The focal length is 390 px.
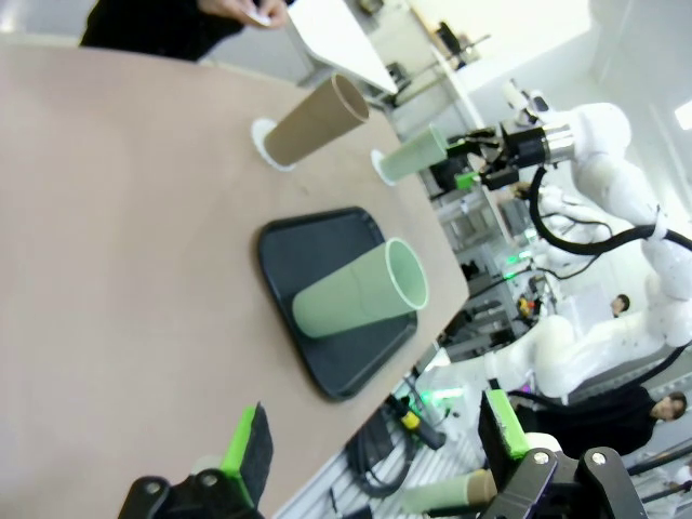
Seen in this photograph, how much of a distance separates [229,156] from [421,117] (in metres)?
3.582

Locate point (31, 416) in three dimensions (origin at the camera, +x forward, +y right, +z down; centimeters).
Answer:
(22.0, -24.7, 11.9)

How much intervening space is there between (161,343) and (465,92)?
11.320 ft

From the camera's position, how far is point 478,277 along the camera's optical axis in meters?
2.444

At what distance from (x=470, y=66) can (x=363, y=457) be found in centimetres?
377.0

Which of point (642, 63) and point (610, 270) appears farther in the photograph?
point (610, 270)

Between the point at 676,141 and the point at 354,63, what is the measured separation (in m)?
3.466

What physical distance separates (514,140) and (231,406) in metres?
0.557

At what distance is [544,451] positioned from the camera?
0.089m

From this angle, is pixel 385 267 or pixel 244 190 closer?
pixel 385 267

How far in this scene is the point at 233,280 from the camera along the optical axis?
0.450 metres

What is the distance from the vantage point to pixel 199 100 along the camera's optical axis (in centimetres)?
51.0

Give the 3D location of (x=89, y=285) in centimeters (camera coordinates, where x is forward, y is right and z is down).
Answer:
(30.6, -23.5, 1.9)

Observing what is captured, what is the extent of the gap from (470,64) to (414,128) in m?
0.901

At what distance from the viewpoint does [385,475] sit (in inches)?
29.10

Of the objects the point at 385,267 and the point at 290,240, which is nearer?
the point at 385,267

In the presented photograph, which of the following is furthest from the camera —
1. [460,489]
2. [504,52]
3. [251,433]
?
[504,52]

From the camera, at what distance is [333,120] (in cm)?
51.9

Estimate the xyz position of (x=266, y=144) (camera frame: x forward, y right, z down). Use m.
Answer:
(0.587, -0.124, -0.188)

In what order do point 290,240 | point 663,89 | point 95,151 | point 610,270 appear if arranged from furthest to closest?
1. point 610,270
2. point 663,89
3. point 290,240
4. point 95,151

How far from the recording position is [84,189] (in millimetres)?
330

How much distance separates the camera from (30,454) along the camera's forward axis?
206mm

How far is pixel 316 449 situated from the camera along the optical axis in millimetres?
445
